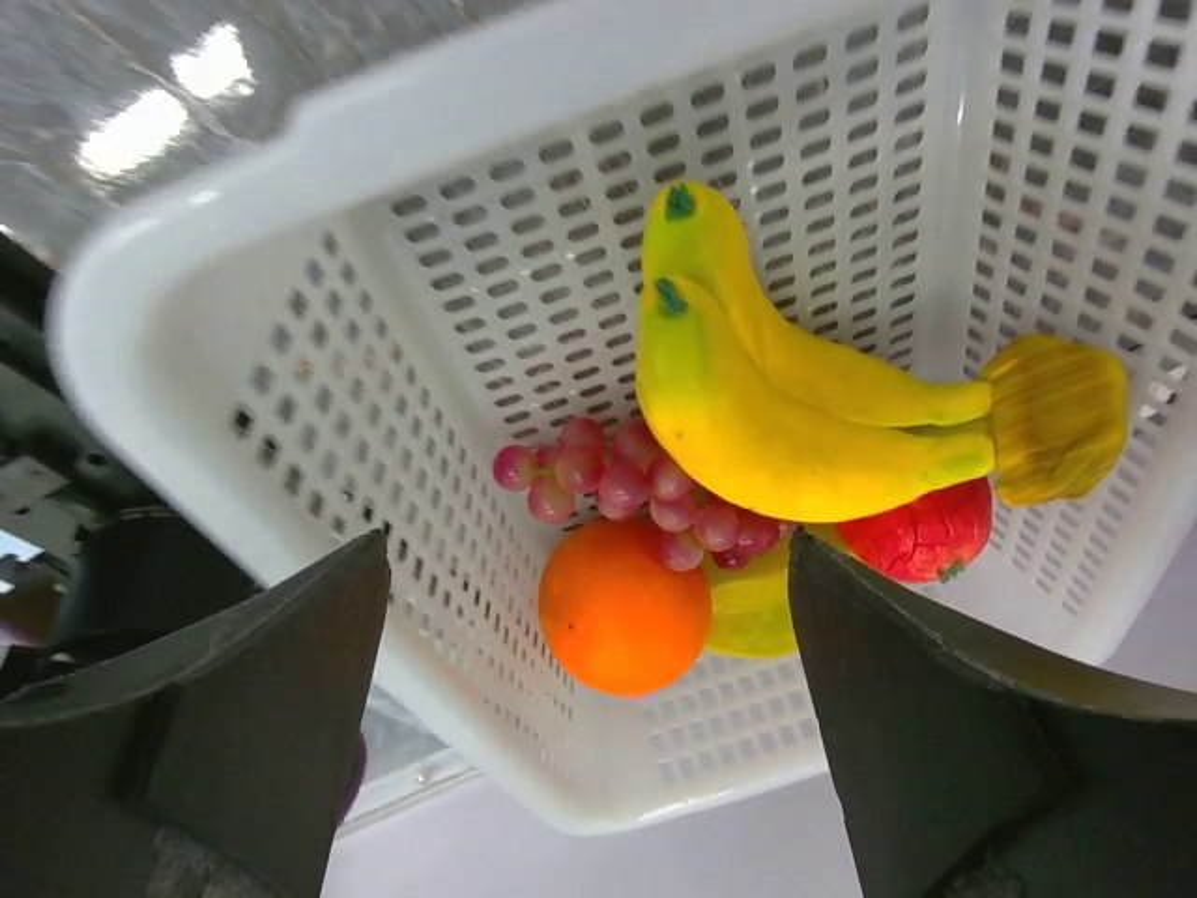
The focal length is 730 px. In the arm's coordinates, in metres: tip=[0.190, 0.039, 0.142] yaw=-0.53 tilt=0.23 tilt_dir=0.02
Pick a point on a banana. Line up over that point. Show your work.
Banana: pixel (696, 238)
Spot straight below the gripper: (510, 261)
Gap right in the image ≈ 0.039 m
Gap up in the image ≈ 0.034 m
Image right, in the arm's axes = (cos(yaw), sin(yaw)) = (cos(-0.53), sin(-0.53)) = (0.863, -0.506)
Image up, in the arm's axes = (-sin(yaw), cos(yaw)) = (0.506, 0.863)
Move = gap right * image right + gap up * image up = 0.039 * (0.863, -0.506) + 0.034 * (0.506, 0.863) = (0.051, 0.010) m
Target = tip + move = (0.190, 0.039) + (0.051, 0.010) = (0.241, 0.049) m
Distance to move = sqrt(0.051^2 + 0.010^2) = 0.052 m
Lined up before moving (within 0.02 m)? 0.052 >= 0.02, so no
